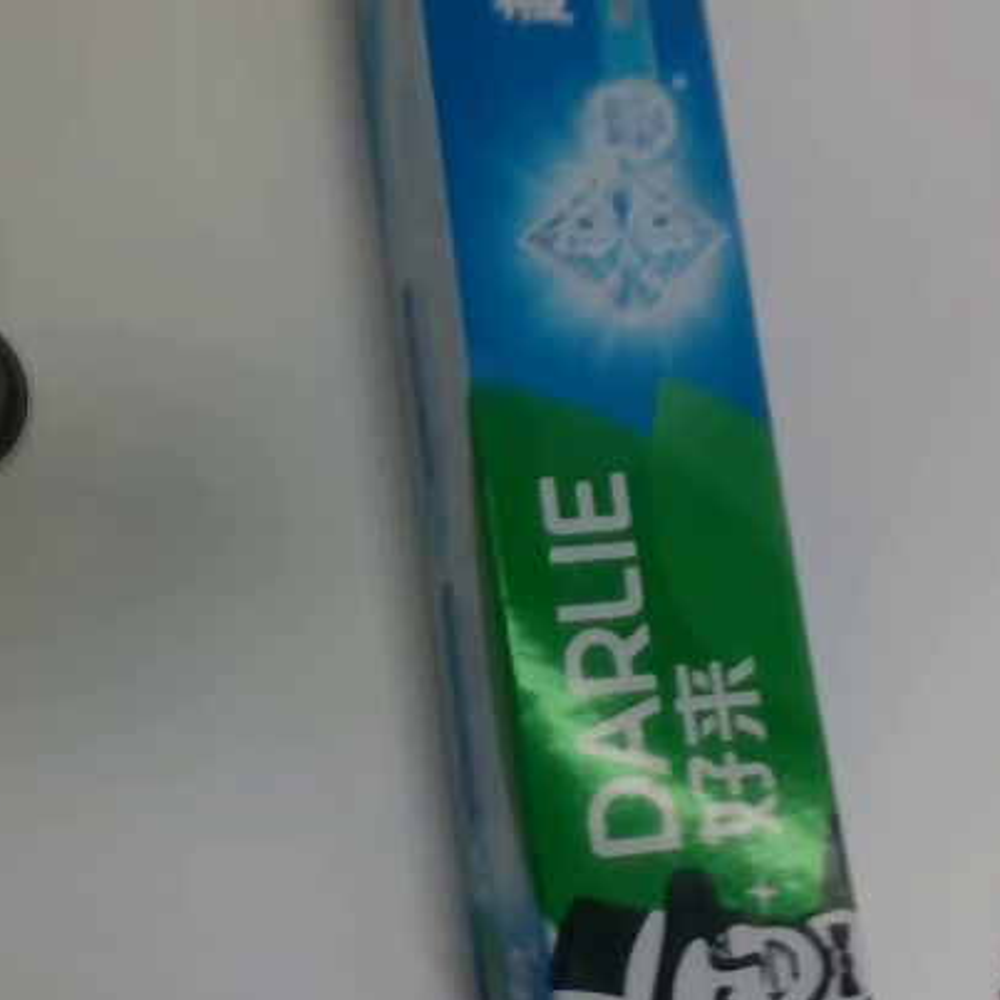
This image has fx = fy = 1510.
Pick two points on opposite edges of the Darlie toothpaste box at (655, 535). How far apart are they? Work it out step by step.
Physical size ≈ 6.4 cm
Opposite edges: (432, 571), (782, 516)
Size in pixels = √((782 − 432)² + (571 − 516)²) = 354 px
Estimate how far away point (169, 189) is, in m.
0.302
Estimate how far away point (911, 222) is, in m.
0.337
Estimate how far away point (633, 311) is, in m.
0.265
